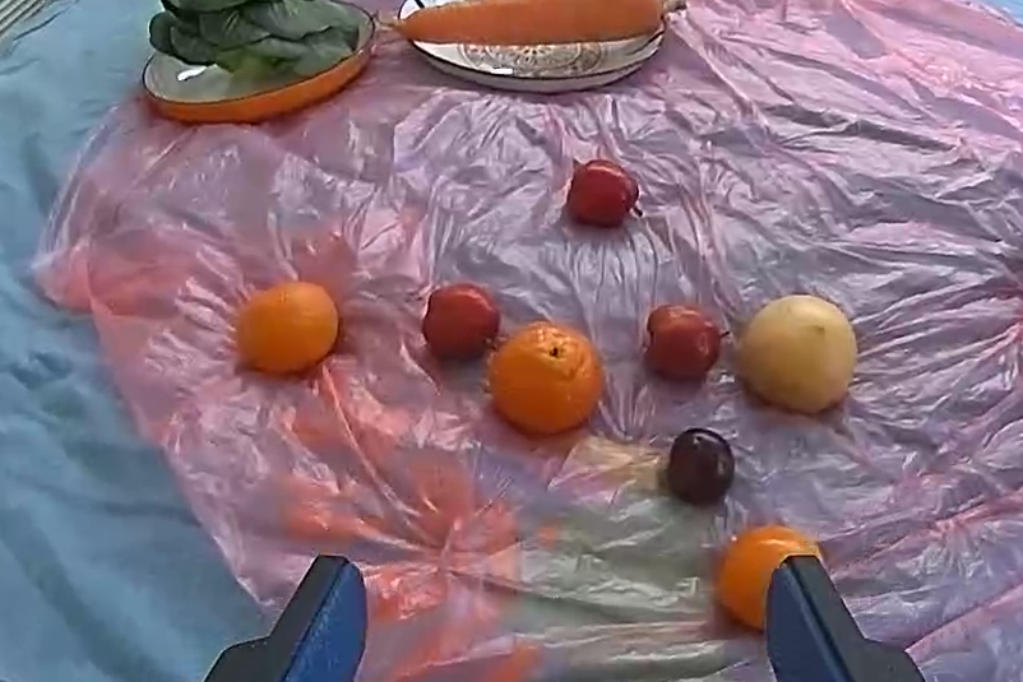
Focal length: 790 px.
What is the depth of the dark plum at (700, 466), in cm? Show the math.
Actual size ≈ 3.0 cm
Opposite edges: (686, 504), (714, 431)
Size in the image = √((714 − 686)² + (504 − 431)²) = 78 px
Distance from the camera = focal length × actual size ÷ size in the image = 790 × 3.0 ÷ 78 = 30.4 cm
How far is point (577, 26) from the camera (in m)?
0.50
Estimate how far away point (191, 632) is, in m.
0.25
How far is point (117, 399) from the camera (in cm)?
30.7
